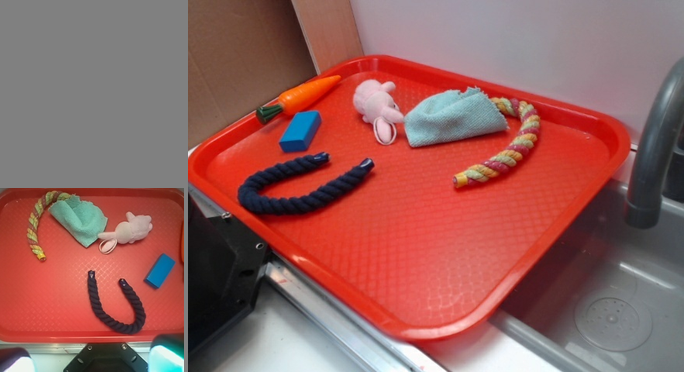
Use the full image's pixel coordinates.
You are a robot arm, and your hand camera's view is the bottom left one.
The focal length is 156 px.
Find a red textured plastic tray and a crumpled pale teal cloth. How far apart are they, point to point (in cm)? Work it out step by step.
Red textured plastic tray: at (22, 305), depth ≈ 28.5 cm
Crumpled pale teal cloth: at (81, 216), depth ≈ 26.9 cm
Offset in the image plane ≈ 19.1 cm
Depth offset = 28.5 − 26.9 = 1.6 cm
Distance = √(offset in the image plane² + depth offset²) = √(19.1² + 1.6²) = 19.2 cm
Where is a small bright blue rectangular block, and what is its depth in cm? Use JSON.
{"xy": [160, 270], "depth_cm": 27.7}
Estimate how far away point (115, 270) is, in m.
0.290
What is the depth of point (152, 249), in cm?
29.5
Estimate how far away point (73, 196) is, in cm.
26.9
